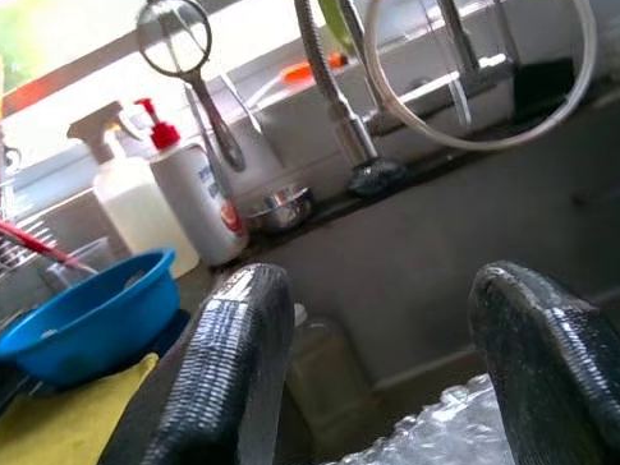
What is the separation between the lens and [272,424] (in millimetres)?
78

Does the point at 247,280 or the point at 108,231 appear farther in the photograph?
the point at 108,231

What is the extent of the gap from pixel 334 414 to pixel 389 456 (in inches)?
17.34

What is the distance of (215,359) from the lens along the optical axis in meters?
0.06

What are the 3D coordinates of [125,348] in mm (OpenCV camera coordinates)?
(-149, 95, 420)

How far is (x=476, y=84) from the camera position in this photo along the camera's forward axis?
1.699 ft

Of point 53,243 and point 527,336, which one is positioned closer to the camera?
point 527,336

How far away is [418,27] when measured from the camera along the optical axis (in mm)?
558

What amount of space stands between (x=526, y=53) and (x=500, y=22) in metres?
0.05

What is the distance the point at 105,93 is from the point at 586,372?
2.103 feet

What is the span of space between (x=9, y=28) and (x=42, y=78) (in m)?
0.06

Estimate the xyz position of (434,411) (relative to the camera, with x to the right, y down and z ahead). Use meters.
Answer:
(0.036, 0.053, 0.144)

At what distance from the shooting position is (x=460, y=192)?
0.54m

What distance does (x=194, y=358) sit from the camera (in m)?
0.06

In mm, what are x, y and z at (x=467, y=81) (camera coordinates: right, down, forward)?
(163, -156, 517)

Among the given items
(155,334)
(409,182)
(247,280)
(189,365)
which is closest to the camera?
(189,365)

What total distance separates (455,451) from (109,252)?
53.3cm

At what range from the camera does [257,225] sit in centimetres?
58.5

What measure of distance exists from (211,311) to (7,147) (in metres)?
0.64

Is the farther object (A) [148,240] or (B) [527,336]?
(A) [148,240]

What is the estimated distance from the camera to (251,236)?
1.928 feet

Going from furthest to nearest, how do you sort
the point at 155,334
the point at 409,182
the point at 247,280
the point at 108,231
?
the point at 108,231
the point at 409,182
the point at 155,334
the point at 247,280

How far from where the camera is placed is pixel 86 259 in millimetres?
566
